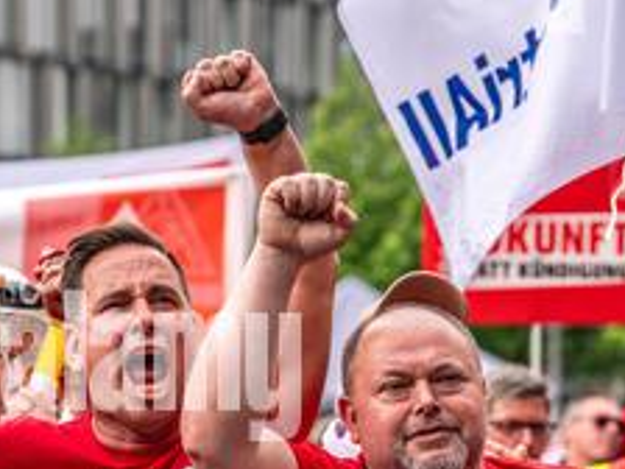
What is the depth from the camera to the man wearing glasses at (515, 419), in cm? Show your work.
Opposite edges: (520, 366), (520, 459)
Physical span across the line of sight ≈ 29.8 cm
Apparent span = 459 − 366 = 93 px
Focal length ≈ 2400 px
Depth = focal length × physical span ÷ apparent span = 2400 × 29.8 ÷ 93 = 769.0 cm
